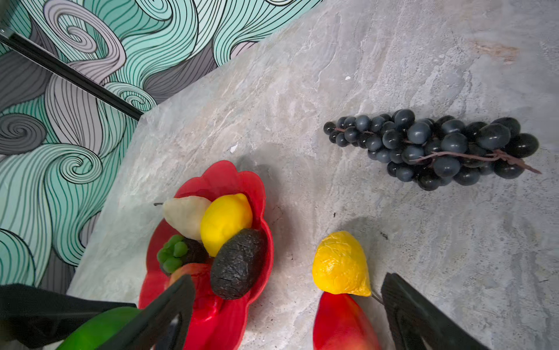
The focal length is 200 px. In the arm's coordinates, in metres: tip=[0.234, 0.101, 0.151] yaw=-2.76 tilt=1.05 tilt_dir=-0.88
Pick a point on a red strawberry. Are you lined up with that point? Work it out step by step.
Red strawberry: pixel (341, 324)
Going straight down, the gripper lands at: (341, 285)
Offset right in the image ~ -0.004 m
Offset up in the image ~ -0.027 m
Image right, in the arm's axes = (cos(yaw), sin(yaw)) = (cos(-2.76), sin(-2.76)) = (-0.928, -0.372)
Image up, in the arm's axes = (-sin(yaw), cos(yaw)) = (0.372, -0.928)
Move = offset right * image right + offset up * image up = -0.004 * (-0.928, -0.372) + (-0.027) * (0.372, -0.928) = (-0.006, 0.027) m
Goal = tip + move = (0.234, 0.101) + (-0.006, 0.027) = (0.228, 0.128) m
Distance to move = sqrt((-0.006)**2 + 0.027**2) = 0.028 m
Lined up (within 0.02 m)? 0.028 >= 0.02, so no
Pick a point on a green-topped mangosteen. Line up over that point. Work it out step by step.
Green-topped mangosteen: pixel (174, 253)
Going straight down, the gripper lands at: (341, 285)
Offset right in the image ~ -0.234 m
Offset up in the image ~ 0.041 m
Image right, in the arm's axes = (cos(yaw), sin(yaw)) = (cos(-2.76), sin(-2.76)) = (-0.928, -0.372)
Image up, in the arm's axes = (-sin(yaw), cos(yaw)) = (0.372, -0.928)
Move = offset right * image right + offset up * image up = -0.234 * (-0.928, -0.372) + 0.041 * (0.372, -0.928) = (0.232, 0.049) m
Goal = tip + move = (0.234, 0.101) + (0.232, 0.049) = (0.466, 0.150) m
Distance to move = sqrt(0.232**2 + 0.049**2) = 0.237 m
Lined up before the move (within 0.02 m)? 0.237 >= 0.02, so no
